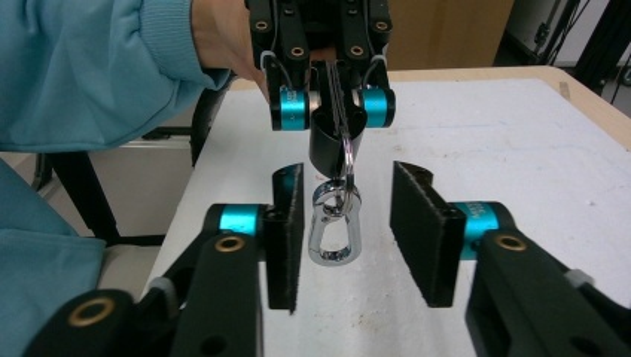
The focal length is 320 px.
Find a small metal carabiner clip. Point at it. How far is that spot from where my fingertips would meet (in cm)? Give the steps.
Where the fingertips would meet: pixel (341, 196), depth ~ 11.2 cm
Small metal carabiner clip: pixel (328, 213), depth ~ 12.0 cm
Forward = object depth - fingertip depth = 12.0 - 11.2 = 0.8 cm
Right of the fingertips ~ -0.4 cm
Down from the fingertips ~ 0.7 cm
Distance = sqrt(forward**2 + right**2 + down**2) = sqrt(0.8**2 + (-0.4)**2 + 0.7**2) = 1.1 cm
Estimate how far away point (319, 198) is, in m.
0.118
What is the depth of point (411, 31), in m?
1.819
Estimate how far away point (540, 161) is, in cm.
36.6
